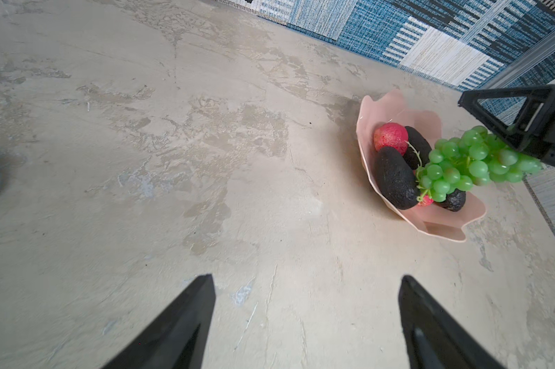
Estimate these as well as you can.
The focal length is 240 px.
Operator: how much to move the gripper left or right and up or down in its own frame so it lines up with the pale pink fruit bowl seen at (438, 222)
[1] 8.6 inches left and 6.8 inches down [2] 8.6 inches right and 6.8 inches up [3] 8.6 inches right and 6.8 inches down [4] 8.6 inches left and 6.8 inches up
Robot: 3
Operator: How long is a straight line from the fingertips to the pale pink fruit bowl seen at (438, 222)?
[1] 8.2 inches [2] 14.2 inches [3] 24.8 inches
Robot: 2
